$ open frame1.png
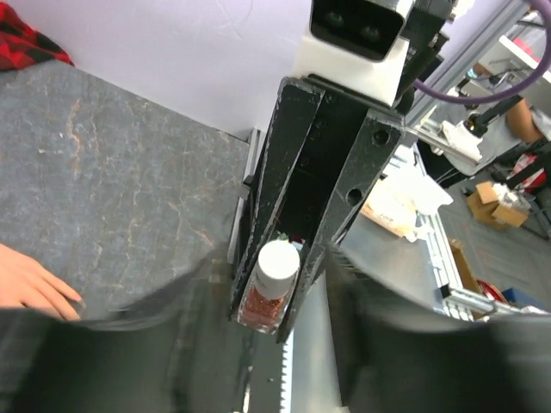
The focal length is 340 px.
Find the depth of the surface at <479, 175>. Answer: 338.8 cm
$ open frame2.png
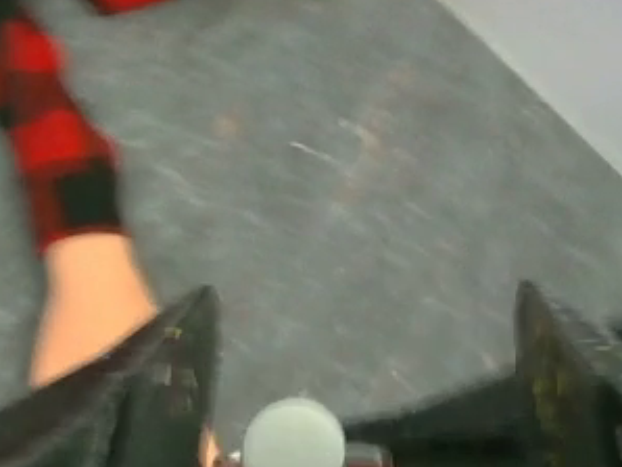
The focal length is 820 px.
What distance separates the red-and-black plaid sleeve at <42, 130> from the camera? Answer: 50.5 cm
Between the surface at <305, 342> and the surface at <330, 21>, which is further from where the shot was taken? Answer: the surface at <330, 21>
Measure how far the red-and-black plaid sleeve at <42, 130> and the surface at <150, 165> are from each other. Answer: 8.7 cm
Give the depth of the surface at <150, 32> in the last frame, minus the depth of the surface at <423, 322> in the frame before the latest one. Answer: 56.6 cm
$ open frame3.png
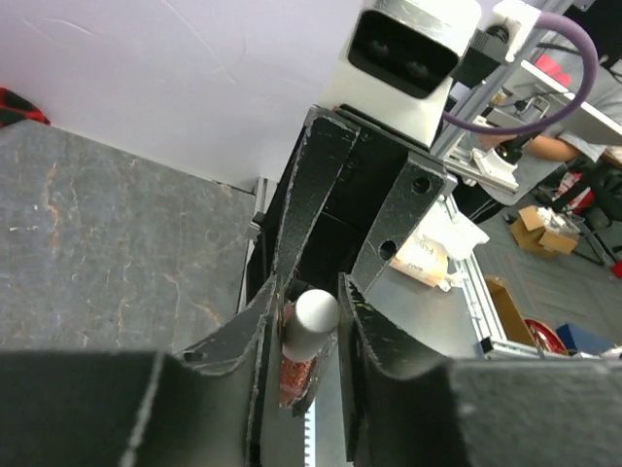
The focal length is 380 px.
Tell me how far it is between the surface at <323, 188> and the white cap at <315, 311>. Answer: 7.7 cm
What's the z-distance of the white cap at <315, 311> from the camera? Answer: 10.4 cm
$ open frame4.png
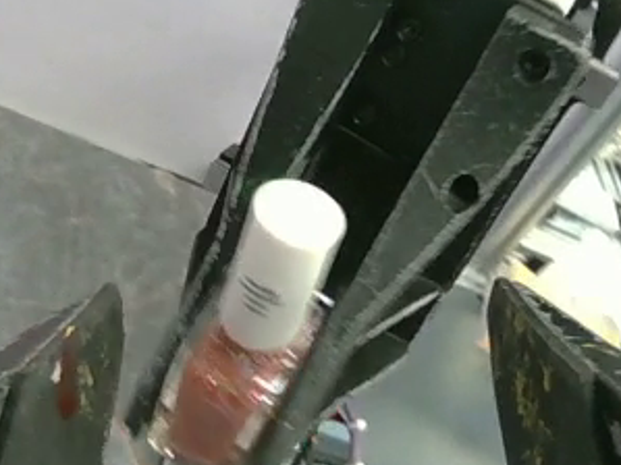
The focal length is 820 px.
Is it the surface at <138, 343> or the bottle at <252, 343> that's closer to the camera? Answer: the bottle at <252, 343>
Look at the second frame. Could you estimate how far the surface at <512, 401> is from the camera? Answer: 15.1 cm
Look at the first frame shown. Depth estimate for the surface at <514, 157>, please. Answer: 380.1 cm
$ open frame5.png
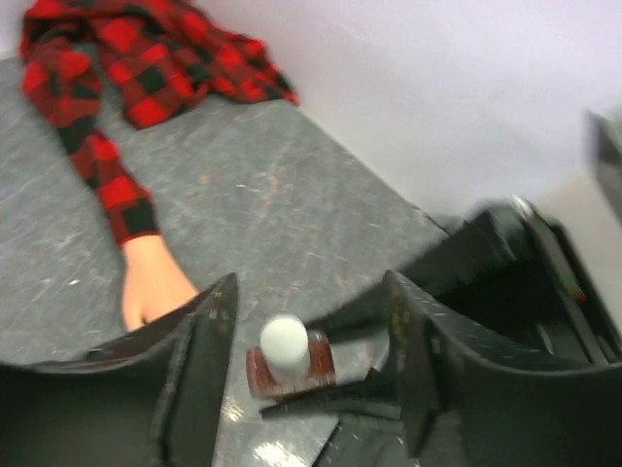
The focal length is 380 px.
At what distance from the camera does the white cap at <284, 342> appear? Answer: 11.9 cm
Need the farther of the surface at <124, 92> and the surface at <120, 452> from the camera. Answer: the surface at <124, 92>
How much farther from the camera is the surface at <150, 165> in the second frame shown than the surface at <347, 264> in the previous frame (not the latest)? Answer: 34.4 cm
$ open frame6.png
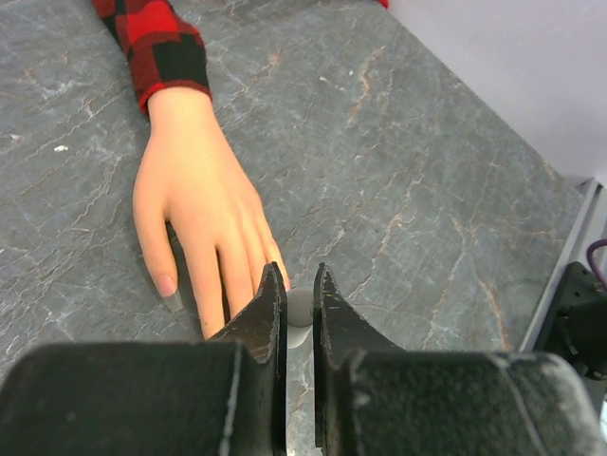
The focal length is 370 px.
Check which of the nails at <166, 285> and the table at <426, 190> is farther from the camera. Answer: the table
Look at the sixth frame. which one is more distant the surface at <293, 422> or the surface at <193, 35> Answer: the surface at <193, 35>
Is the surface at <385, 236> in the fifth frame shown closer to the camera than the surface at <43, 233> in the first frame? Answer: no
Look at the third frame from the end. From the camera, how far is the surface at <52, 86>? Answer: 80.4 cm
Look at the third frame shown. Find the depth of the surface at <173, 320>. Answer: 53.1 cm
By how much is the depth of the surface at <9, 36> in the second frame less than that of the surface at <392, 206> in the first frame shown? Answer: 24.6 cm
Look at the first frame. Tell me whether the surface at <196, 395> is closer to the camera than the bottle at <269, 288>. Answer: yes
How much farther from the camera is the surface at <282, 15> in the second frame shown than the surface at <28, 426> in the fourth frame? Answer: 57.6 cm
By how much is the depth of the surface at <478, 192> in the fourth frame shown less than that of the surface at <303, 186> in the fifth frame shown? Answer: 46.6 cm
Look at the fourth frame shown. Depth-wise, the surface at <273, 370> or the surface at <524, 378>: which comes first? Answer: the surface at <524, 378>
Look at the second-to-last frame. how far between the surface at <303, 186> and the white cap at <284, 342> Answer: 54.5 cm
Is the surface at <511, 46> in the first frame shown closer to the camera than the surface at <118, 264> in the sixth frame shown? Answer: no
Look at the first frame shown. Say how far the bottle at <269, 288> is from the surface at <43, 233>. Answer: 44.6 cm
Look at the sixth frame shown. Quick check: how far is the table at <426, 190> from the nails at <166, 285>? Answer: 27.1 cm
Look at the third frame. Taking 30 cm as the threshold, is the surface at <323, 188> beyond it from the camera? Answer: no
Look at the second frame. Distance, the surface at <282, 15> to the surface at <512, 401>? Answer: 57.2 cm
